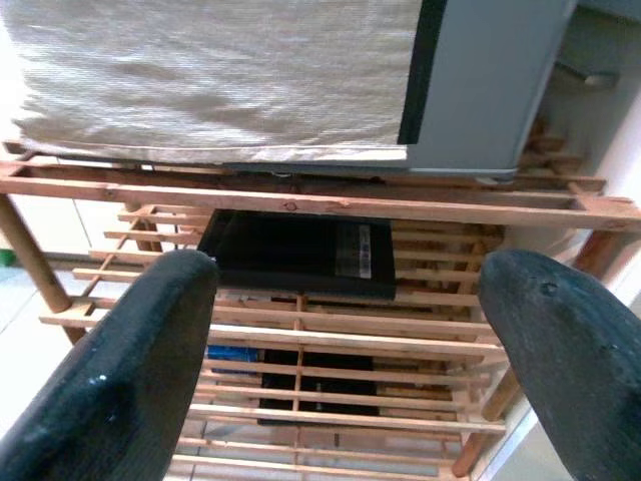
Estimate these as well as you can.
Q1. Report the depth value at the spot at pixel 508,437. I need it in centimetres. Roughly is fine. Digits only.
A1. 58

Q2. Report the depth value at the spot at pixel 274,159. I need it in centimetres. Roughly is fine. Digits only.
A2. 33

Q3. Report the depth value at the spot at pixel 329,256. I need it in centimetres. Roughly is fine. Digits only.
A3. 52

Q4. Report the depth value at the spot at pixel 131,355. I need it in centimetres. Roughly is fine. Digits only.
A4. 6

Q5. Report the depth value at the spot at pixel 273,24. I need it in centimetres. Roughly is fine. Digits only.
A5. 27

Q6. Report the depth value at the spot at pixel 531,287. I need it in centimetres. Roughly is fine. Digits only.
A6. 8

